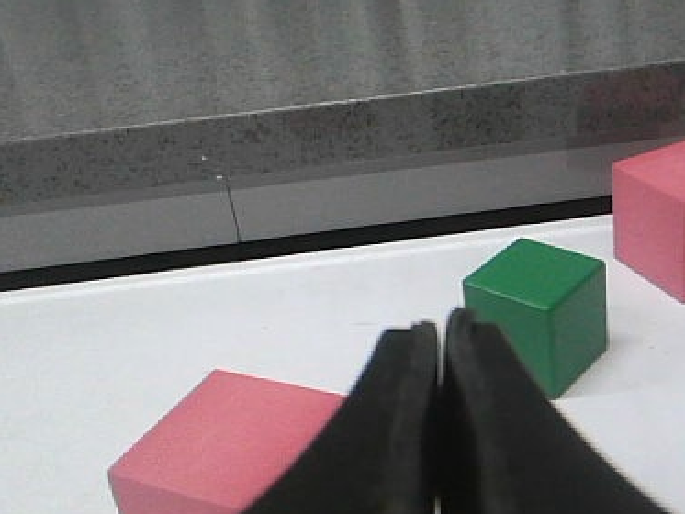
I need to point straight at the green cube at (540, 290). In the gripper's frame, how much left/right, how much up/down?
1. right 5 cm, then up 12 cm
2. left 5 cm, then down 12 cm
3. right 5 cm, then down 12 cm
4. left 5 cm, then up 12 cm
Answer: 3
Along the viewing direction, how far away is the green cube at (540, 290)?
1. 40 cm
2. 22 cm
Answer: 1
